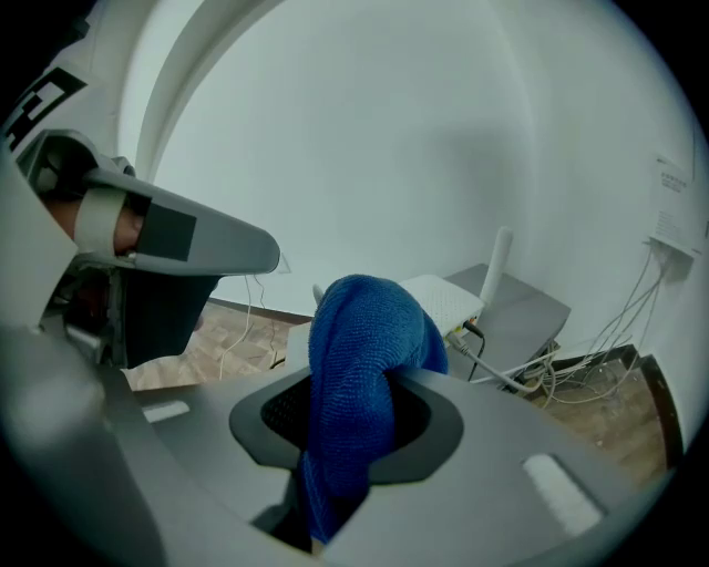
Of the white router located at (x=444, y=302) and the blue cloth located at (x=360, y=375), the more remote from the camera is the white router.
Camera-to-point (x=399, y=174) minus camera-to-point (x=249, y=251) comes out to 26.5 centimeters.
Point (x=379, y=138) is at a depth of 31.4 centimeters.
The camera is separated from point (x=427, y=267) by 44.0 centimeters.
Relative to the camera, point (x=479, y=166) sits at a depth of 26.8 centimeters.
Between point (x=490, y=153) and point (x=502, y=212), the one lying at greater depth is point (x=502, y=212).
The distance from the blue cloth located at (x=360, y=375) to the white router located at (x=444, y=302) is 17.8 centimeters.
